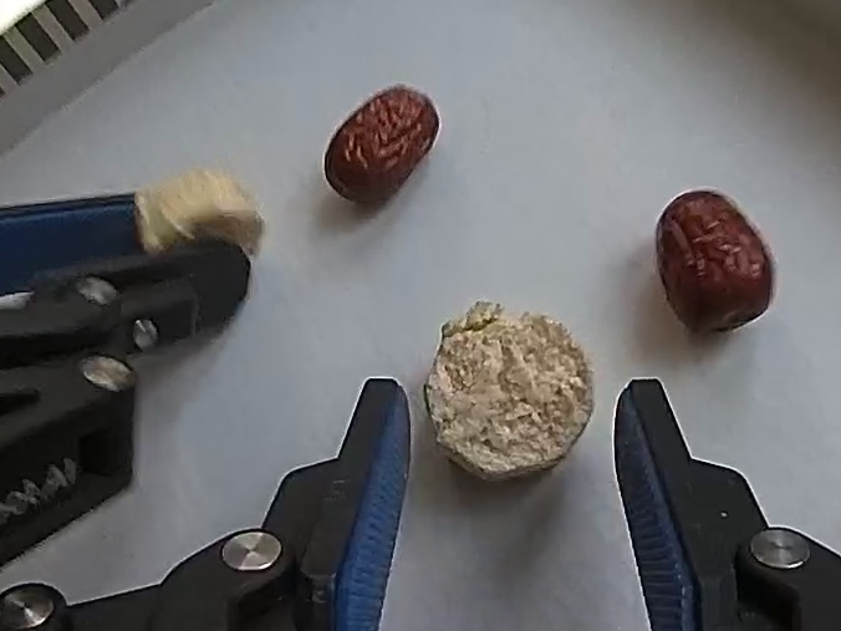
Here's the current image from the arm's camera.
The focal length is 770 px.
If you pan a magnifier upward starting at the photo's bottom edge, which of the small chunk seen at [202, 208] or the round chunk seen at [509, 388] does it pass over first?
a. the small chunk
b. the round chunk
=> b
If a text caption were centered exactly between the dates and the round chunk seen at [509, 388], on which side of the caption would the round chunk seen at [509, 388] be: right or left?
a. left
b. right
=> b
If this photo were flipped upside down, would the round chunk seen at [509, 388] appear below the dates?
a. no
b. yes
=> a
So that the arms' paths don't cross, which object should the left-hand arm in the image handle, the small chunk seen at [202, 208] or the dates?
a. the dates
b. the small chunk
=> b
When swapping the round chunk seen at [509, 388] and the small chunk seen at [202, 208], which object travels toward the left of the frame: the round chunk seen at [509, 388] or the small chunk seen at [202, 208]?
a. the round chunk
b. the small chunk
=> a
